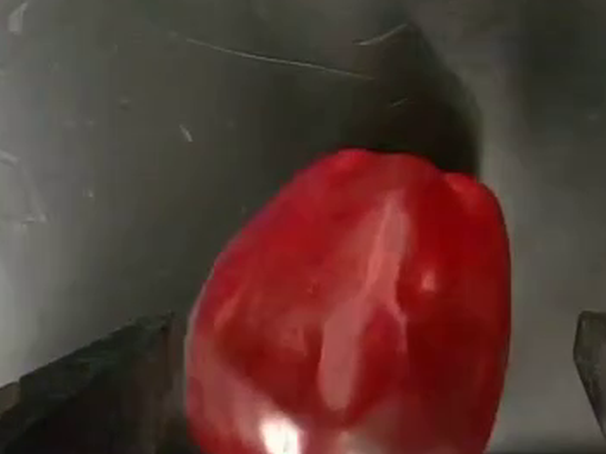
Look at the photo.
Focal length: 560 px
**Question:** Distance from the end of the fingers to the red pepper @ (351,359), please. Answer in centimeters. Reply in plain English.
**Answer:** Measured at the fingertips, my distance to the red pepper @ (351,359) is 1.0 cm.

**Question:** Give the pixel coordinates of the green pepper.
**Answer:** I can't spot any green pepper.

